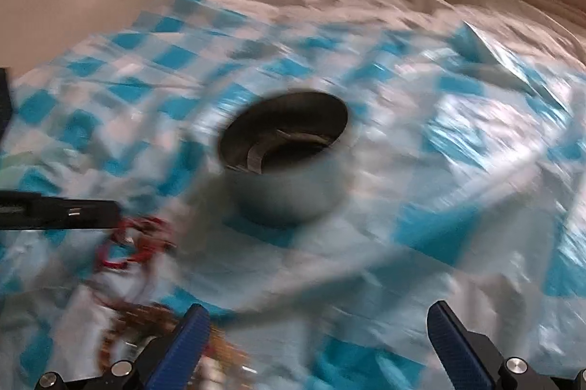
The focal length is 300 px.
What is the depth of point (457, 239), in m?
0.150
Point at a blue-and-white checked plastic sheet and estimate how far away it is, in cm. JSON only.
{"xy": [512, 191], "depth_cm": 15.5}
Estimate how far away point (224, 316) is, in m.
0.152
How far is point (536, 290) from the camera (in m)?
0.124
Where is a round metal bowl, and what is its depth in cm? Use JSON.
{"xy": [286, 150], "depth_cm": 22.3}
